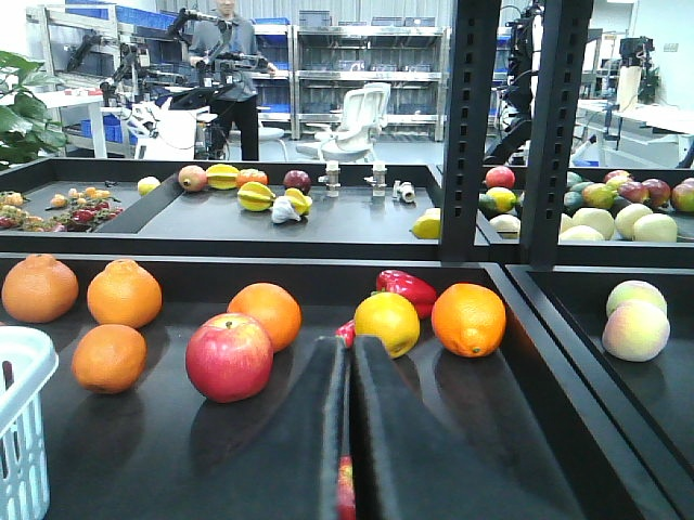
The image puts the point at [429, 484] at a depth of 6.6 cm.
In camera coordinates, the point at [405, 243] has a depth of 94.3 cm.
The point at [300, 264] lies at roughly 85.0 cm from the camera.
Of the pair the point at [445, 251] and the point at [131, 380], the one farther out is the point at [445, 251].
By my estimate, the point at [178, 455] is 52.0 cm from the camera.
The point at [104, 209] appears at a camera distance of 127.3 cm.
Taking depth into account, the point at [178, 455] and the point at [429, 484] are 51.4 cm apart.
